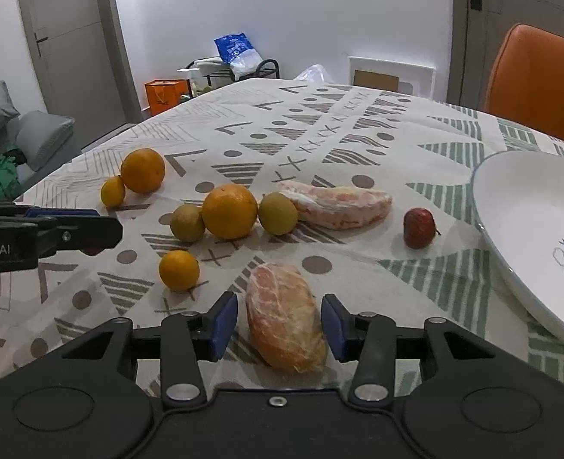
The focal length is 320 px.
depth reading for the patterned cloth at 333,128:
34.2 cm
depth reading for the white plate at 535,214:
19.8 cm
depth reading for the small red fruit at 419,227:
18.9 cm
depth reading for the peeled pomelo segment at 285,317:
12.4 cm
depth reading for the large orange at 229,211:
20.3 cm
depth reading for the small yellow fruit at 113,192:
25.7 cm
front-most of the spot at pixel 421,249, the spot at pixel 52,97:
The spot at pixel 421,249
